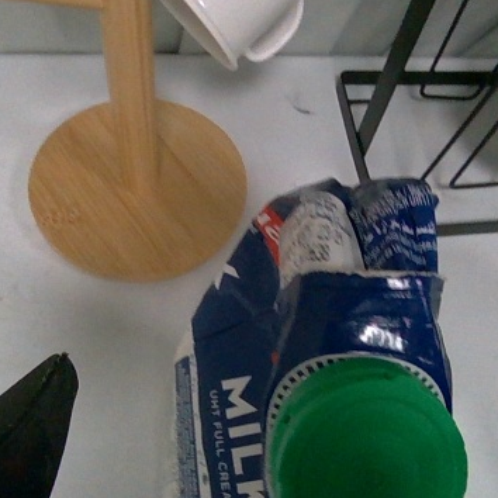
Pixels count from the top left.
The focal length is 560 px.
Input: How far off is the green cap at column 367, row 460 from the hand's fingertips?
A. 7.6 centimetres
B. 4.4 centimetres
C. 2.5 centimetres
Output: C
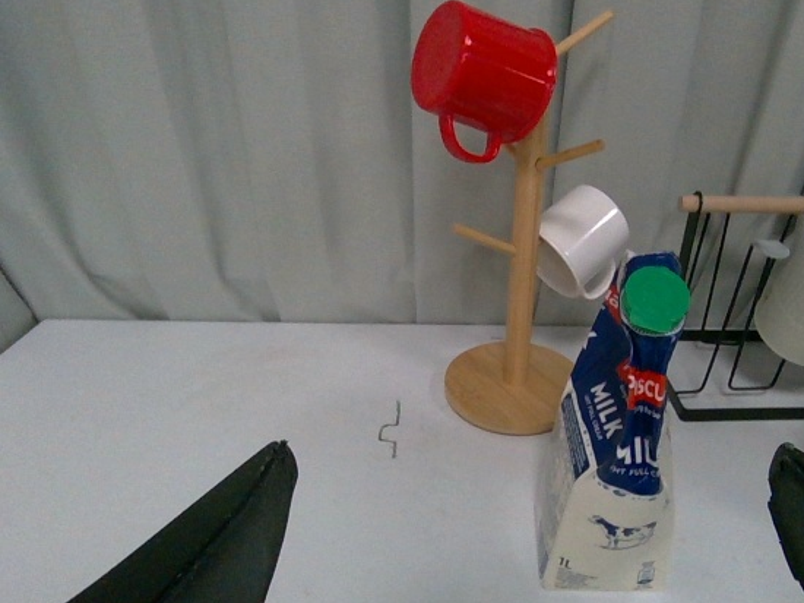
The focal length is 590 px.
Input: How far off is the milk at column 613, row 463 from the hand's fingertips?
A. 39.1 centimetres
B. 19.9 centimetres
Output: B
